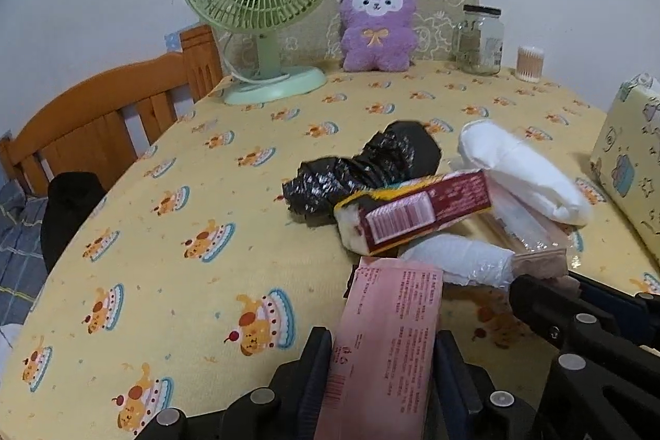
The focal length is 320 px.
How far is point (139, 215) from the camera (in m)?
0.216
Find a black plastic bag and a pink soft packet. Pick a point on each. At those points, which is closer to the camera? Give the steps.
Black plastic bag: at (402, 153), depth ≈ 18.9 cm
Pink soft packet: at (370, 426), depth ≈ 9.7 cm
Comparison: 9.7 < 18.9
Closer to the camera: pink soft packet
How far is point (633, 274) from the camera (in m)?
0.162
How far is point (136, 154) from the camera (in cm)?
63.4
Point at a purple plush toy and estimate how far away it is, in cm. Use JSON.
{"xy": [376, 9], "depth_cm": 44.2}
